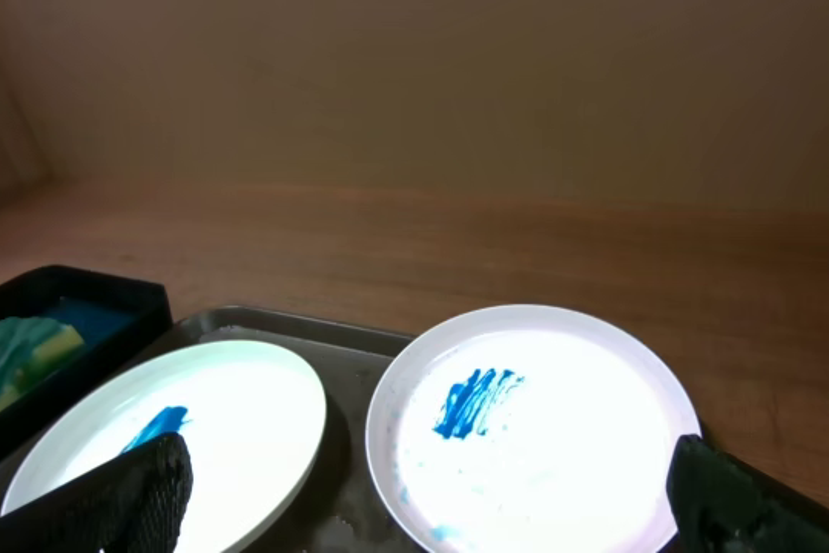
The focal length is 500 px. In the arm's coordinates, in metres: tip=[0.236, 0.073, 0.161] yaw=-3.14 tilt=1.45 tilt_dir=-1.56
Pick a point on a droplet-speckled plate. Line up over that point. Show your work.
Droplet-speckled plate: at (531, 415)
Going straight down, the gripper lands: below the picture
Offset right in the picture ≈ 0.048 m
Offset up in the picture ≈ 0.152 m
Picture right, in the arm's axes = (cos(yaw), sin(yaw)) = (cos(-3.14), sin(-3.14)) = (-1.000, -0.002)
Picture up, in the arm's axes = (-sin(yaw), cos(yaw)) = (0.002, -1.000)
Move = offset right · picture right + offset up · picture up = 0.048 · (-1.000, -0.002) + 0.152 · (0.002, -1.000) = (-0.048, -0.152) m
New position = tip + move = (0.236, 0.073) + (-0.048, -0.152) = (0.188, -0.079) m
Length of the move = √((-0.048)² + (-0.152)²) = 0.159 m
Already lined up (within 0.02 m)? 0.159 ≥ 0.02, so no
